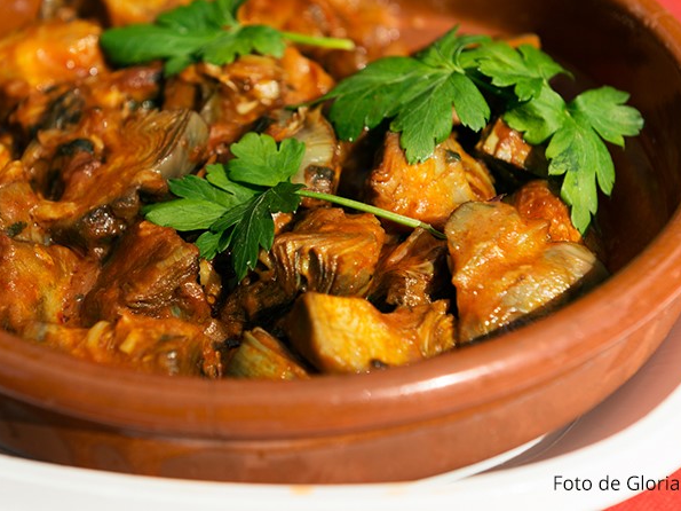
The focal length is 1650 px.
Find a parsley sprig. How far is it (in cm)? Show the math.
Location: (465, 97)
Endpoints: (341, 81), (639, 132)
Size in pixels = √((639 - 341)² + (132 - 81)²) = 302 px
Physical size ≈ 5.5 cm
Depth = focal length × physical size / size in pixels = 1650 × 5.5 / 302 = 30.0 cm
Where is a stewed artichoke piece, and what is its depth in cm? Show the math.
Location: (137, 344)
Endpoints: (25, 335), (218, 353)
Size in pixels = √((218 - 25)² + (353 - 335)²) = 194 px
Physical size ≈ 3.1 cm
Depth = focal length × physical size / size in pixels = 1650 × 3.1 / 194 = 26.4 cm
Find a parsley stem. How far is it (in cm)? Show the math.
Location: (372, 211)
Endpoints: (299, 190), (443, 234)
Size in pixels = √((443 - 299)² + (234 - 190)²) = 151 px
Physical size ≈ 2.6 cm
Depth = focal length × physical size / size in pixels = 1650 × 2.6 / 151 = 28.4 cm
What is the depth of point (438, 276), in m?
0.277
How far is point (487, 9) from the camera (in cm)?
36.1
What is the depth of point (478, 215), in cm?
27.6
